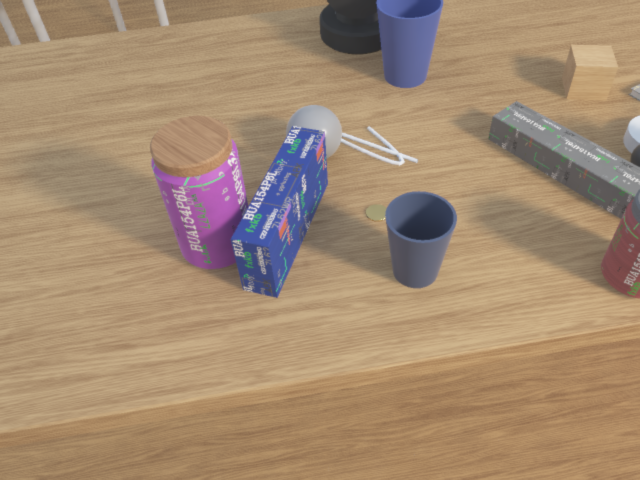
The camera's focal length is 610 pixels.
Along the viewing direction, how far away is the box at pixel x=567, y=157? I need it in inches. 26.8 in.
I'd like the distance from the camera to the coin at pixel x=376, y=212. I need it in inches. 27.1 in.
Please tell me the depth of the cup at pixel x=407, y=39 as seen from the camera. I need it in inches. 30.7 in.
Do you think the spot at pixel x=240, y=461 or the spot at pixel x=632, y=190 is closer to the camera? The spot at pixel x=632, y=190.
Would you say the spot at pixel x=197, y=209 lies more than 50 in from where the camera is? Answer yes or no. No.
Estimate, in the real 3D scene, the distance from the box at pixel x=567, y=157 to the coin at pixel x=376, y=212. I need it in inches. 8.7 in.
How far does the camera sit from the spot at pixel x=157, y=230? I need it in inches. 27.2 in.
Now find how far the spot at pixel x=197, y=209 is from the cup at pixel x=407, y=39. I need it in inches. 15.1 in.
